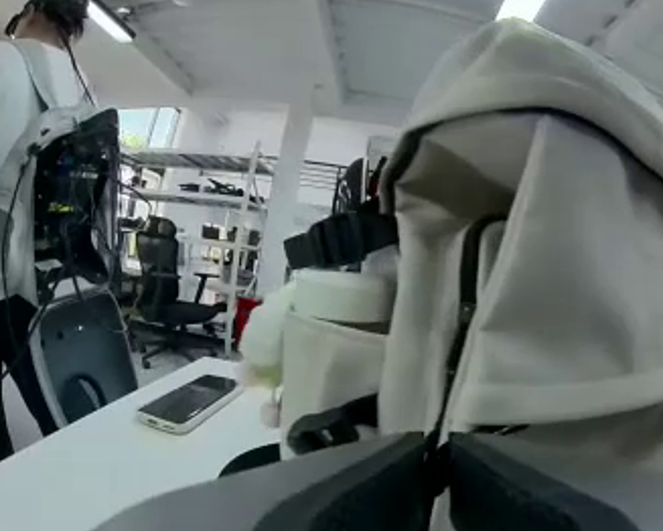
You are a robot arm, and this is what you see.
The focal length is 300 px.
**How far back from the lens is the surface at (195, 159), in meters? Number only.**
3.219

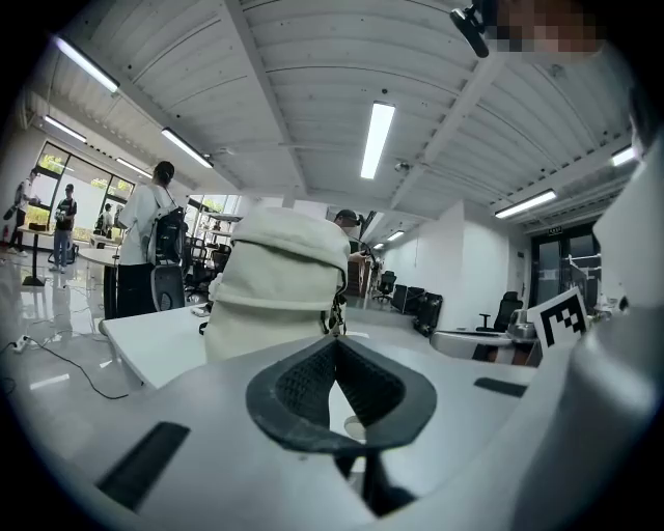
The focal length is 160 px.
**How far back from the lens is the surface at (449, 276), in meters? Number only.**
2.826

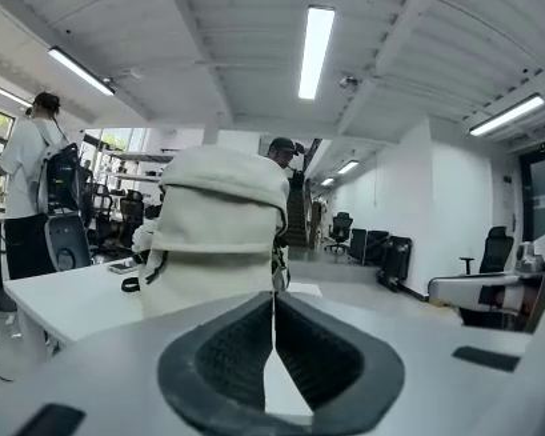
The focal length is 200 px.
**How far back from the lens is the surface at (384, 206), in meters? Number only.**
3.961

